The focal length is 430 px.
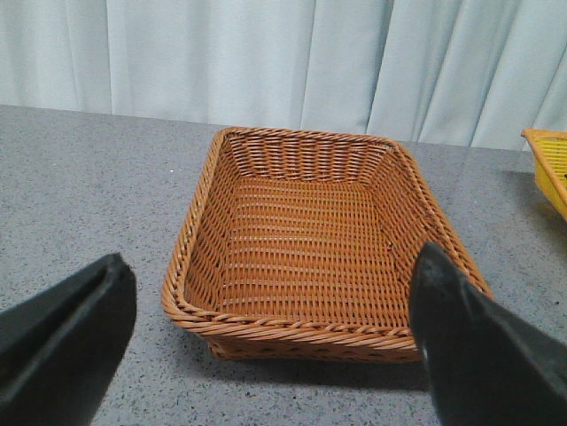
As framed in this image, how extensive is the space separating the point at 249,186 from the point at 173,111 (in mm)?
265

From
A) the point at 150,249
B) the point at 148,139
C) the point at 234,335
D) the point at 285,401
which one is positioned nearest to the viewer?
the point at 234,335

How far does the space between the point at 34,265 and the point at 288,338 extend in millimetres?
264

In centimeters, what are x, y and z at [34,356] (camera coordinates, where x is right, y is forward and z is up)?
(-3.8, 6.6, -2.5)

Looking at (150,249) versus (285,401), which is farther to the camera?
(150,249)

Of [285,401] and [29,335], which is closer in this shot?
[29,335]

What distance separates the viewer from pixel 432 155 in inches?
28.23

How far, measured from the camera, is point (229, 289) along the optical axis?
1.256 feet

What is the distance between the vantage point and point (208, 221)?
40.4 centimetres

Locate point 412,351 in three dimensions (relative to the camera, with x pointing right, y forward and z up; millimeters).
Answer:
(89, 305, -110)

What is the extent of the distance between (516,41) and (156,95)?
1.884 ft

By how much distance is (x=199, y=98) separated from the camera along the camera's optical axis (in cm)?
72.1

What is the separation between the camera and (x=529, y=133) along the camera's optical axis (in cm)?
60.5

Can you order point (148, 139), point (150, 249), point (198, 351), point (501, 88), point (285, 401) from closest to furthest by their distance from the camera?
point (285, 401)
point (198, 351)
point (150, 249)
point (148, 139)
point (501, 88)

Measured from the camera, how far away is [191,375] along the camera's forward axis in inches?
12.52

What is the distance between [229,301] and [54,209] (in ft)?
0.797

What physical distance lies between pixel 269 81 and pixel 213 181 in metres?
0.318

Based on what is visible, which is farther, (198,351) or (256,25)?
(256,25)

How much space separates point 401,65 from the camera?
2.243 feet

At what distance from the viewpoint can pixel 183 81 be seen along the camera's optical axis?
0.704 meters

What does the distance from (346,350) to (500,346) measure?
0.250m

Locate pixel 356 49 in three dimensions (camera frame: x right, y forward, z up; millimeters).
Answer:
(112, 676, 223)

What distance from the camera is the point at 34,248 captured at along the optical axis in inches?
16.56
